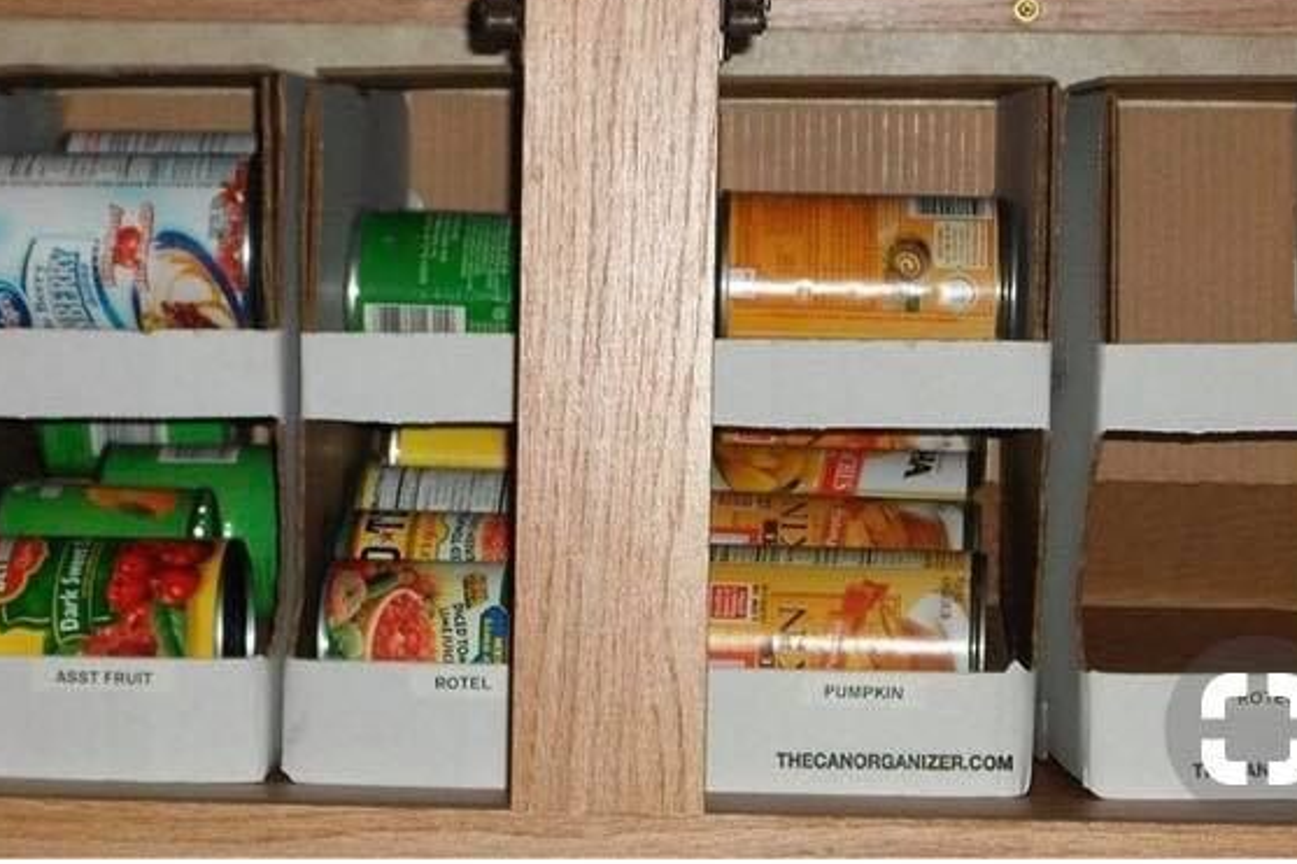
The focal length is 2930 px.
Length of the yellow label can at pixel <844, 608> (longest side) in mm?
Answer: I'd say 97 millimeters.
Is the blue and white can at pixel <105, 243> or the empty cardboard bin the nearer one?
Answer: Should be the blue and white can.
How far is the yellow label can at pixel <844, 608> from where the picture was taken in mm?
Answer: About 1041 millimeters.
